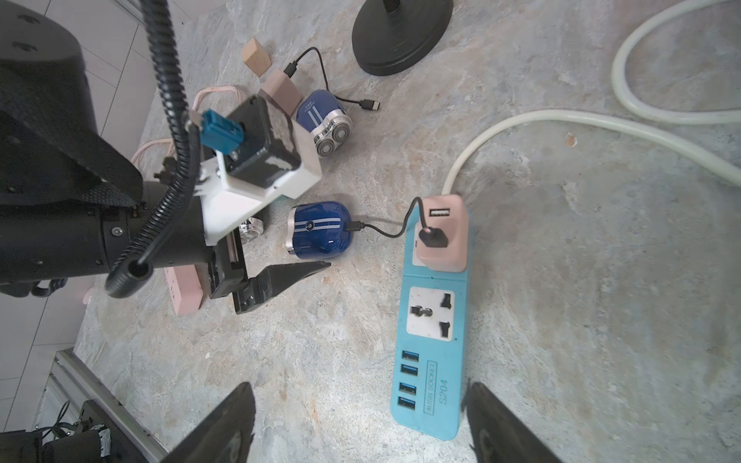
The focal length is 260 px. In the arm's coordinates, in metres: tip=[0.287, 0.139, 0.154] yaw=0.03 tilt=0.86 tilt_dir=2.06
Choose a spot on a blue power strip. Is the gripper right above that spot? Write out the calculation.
Blue power strip: pixel (431, 360)
Where the gripper would land: (431, 360)
Error right in the picture: about 0.000 m
Error up in the picture: about -0.001 m
Picture right, in the arm's axes = (cos(yaw), sin(yaw)) = (cos(0.03), sin(0.03)) = (1.000, 0.030)
Picture up, in the arm's axes = (-sin(yaw), cos(yaw)) = (-0.030, 1.000)
Move = error right * picture right + error up * picture up = 0.000 * (1.000, 0.030) + (-0.001) * (-0.030, 1.000) = (0.000, -0.001) m
Goal = tip + move = (0.287, 0.139) + (0.000, -0.001) = (0.287, 0.138) m
Distance to move = sqrt(0.000^2 + (-0.001)^2) = 0.001 m
Lined up (within 0.02 m)? 0.001 < 0.02, so yes
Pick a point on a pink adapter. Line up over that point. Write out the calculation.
Pink adapter: pixel (455, 253)
Where the gripper would land: (431, 360)
Error right in the picture: about 0.030 m
Error up in the picture: about 0.061 m
Picture right, in the arm's axes = (cos(yaw), sin(yaw)) = (cos(0.03), sin(0.03)) = (1.000, 0.030)
Picture up, in the arm's axes = (-sin(yaw), cos(yaw)) = (-0.030, 1.000)
Move = error right * picture right + error up * picture up = 0.030 * (1.000, 0.030) + 0.061 * (-0.030, 1.000) = (0.028, 0.062) m
Goal = tip + move = (0.287, 0.139) + (0.028, 0.062) = (0.315, 0.201) m
Distance to move = sqrt(0.028^2 + 0.062^2) = 0.068 m
Already lined up (within 0.02 m)? 0.068 >= 0.02, so no
